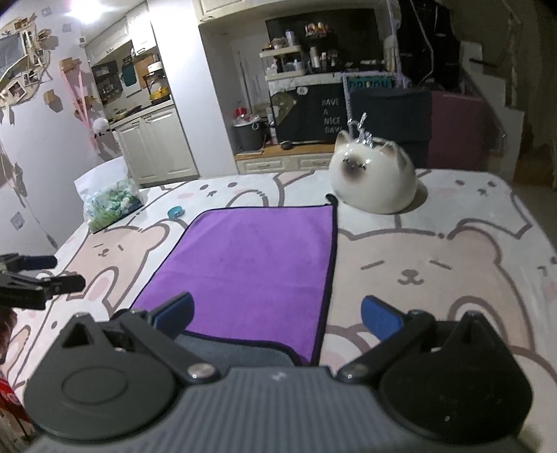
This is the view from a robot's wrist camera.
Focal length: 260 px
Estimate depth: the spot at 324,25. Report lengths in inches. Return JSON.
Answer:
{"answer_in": 57.2}
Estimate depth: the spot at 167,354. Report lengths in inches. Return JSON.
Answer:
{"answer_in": 2.4}
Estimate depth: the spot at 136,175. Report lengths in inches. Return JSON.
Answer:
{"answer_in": 104.4}
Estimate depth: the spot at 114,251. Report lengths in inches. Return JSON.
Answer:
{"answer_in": 19.9}
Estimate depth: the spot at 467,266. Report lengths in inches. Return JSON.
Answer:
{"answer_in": 11.7}
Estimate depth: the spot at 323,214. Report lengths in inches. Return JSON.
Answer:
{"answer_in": 17.8}
